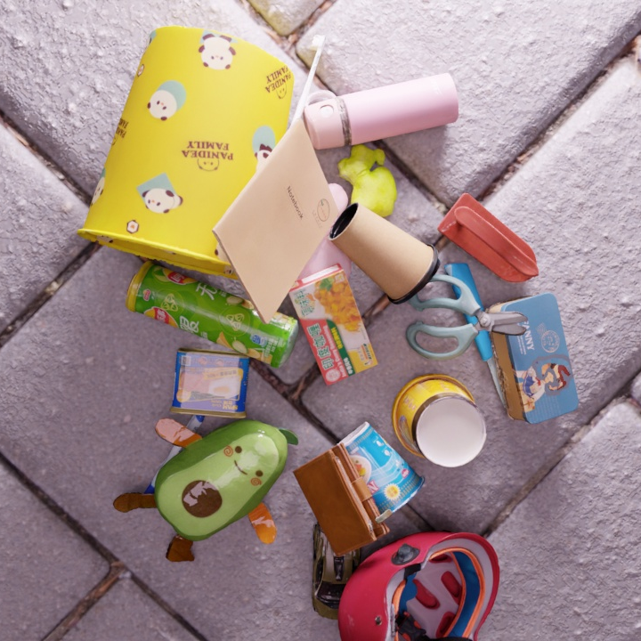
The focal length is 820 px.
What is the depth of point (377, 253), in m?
1.020
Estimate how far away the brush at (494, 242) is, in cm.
109.9
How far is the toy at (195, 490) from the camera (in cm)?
108.6
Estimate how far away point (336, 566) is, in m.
1.114
